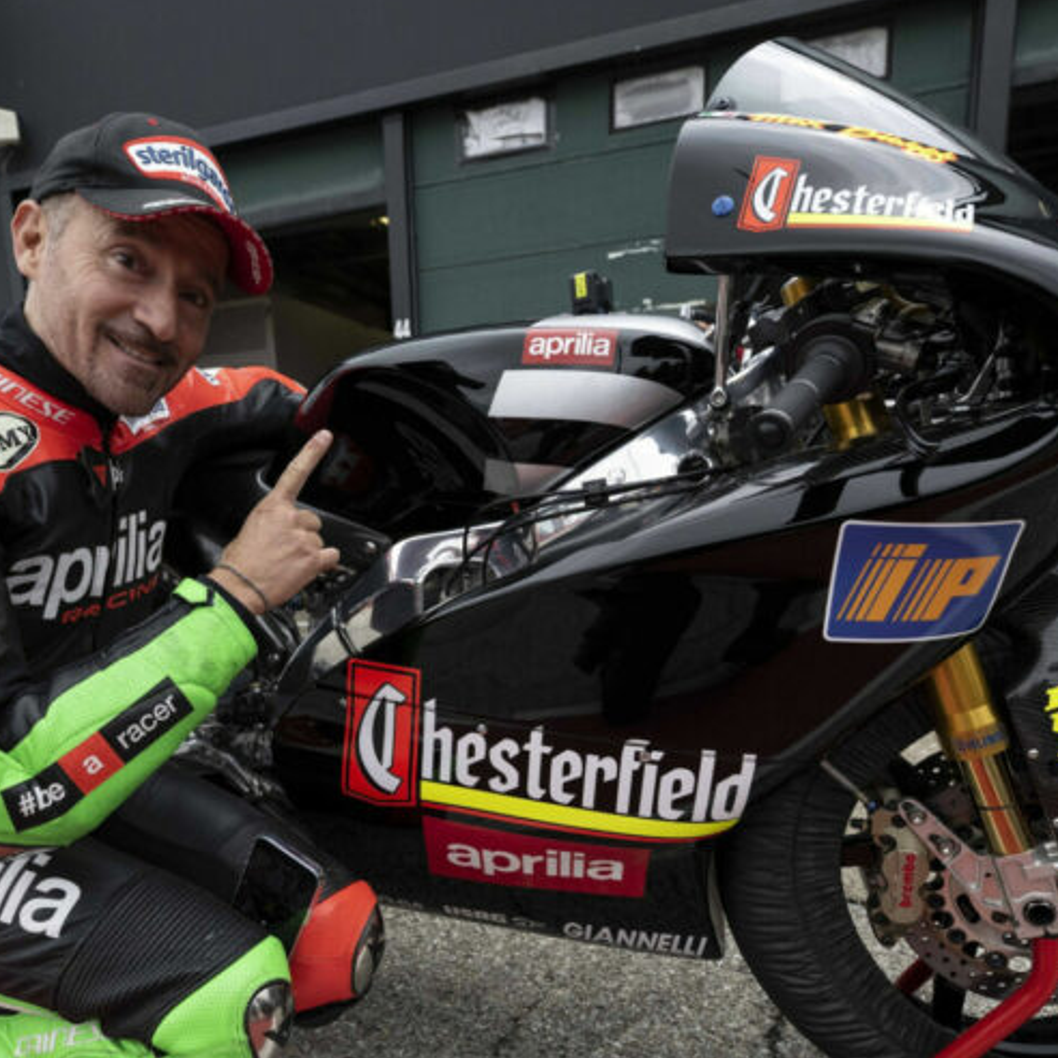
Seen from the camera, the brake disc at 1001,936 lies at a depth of 1.106 m.
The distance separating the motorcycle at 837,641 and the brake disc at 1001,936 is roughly 0.355 m.
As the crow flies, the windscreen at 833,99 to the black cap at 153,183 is 0.620 m.
